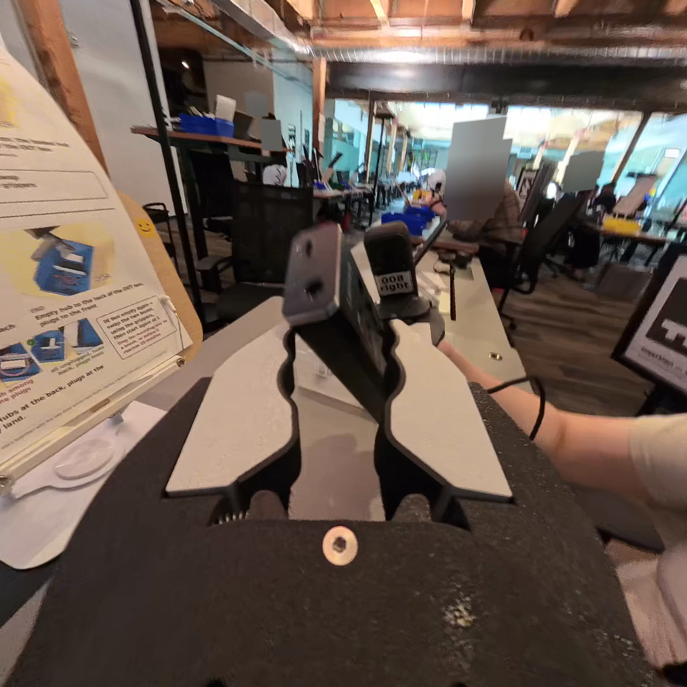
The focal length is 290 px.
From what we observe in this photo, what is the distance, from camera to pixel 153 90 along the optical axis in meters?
1.46

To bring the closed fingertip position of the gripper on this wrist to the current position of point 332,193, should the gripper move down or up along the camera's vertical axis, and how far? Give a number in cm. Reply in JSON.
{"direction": "up", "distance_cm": 224.9}

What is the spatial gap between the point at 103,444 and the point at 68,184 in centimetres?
33.6

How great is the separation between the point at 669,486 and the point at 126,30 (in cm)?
661.5

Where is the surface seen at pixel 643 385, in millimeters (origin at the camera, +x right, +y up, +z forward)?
(2053, -291, 1975)

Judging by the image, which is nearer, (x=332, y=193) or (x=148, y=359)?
(x=148, y=359)

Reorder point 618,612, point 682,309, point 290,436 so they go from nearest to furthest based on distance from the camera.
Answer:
point 618,612 < point 290,436 < point 682,309

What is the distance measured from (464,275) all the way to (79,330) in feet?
5.01

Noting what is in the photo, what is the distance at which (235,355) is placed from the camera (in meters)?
0.10

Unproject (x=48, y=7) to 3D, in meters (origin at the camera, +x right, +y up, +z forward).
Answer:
(-1.852, 2.111, 1.812)

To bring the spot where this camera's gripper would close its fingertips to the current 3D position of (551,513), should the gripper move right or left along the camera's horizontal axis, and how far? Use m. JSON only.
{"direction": "right", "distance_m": 0.043}

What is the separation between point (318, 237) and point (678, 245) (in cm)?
94.5

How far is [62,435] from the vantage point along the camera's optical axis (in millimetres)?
271

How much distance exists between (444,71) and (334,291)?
272.26 inches

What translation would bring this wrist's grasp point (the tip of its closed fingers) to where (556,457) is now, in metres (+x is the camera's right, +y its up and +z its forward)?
(0.297, -0.166, 0.256)

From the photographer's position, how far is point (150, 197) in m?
4.70

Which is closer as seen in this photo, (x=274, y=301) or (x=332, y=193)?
(x=274, y=301)

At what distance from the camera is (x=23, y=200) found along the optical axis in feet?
0.89

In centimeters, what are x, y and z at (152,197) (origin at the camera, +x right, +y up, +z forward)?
(-314.1, 240.5, 474.2)

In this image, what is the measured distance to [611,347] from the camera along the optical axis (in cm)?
242.2

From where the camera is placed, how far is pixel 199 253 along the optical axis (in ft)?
8.25

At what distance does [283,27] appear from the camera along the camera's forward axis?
4.42 m

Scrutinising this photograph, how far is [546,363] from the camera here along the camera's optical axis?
211.1cm

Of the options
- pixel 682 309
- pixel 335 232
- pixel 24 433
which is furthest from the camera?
pixel 682 309

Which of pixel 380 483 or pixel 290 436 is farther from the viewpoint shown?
pixel 380 483

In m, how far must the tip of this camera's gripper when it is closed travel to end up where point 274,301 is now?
0.82

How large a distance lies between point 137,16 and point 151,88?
0.25 metres
